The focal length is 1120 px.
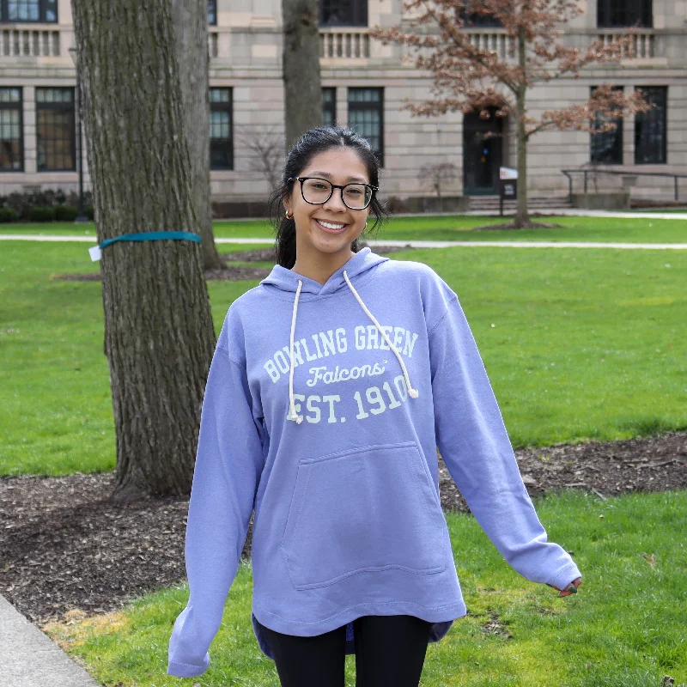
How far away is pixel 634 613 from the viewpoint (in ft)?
14.7

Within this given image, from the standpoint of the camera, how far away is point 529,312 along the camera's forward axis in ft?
44.8

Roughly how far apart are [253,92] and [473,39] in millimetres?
8010

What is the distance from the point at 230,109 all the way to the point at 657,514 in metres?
34.1

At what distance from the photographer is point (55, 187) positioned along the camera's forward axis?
37000 mm

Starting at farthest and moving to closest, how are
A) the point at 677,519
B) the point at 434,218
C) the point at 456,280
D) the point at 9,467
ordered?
the point at 434,218 > the point at 456,280 > the point at 9,467 > the point at 677,519

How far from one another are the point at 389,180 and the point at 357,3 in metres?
6.27

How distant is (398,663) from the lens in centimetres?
264

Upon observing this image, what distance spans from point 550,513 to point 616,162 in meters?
36.4

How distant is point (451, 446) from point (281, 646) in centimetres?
64

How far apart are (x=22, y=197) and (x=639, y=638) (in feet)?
110

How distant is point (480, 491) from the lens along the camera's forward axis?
2.76 meters

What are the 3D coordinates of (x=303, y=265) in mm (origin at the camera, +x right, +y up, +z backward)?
(-103, 201, -2895)

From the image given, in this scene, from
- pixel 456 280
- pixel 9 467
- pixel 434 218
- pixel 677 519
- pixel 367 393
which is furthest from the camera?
pixel 434 218

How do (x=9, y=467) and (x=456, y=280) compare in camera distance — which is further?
(x=456, y=280)

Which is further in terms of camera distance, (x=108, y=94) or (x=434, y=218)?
(x=434, y=218)

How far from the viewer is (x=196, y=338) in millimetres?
6188

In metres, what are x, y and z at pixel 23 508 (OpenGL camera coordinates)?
(-1.86, -0.96, -6.52)

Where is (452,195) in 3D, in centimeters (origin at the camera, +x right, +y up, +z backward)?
(375, 508, -3844)

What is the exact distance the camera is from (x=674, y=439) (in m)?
7.57

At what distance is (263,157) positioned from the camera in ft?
119

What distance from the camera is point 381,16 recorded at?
127 feet
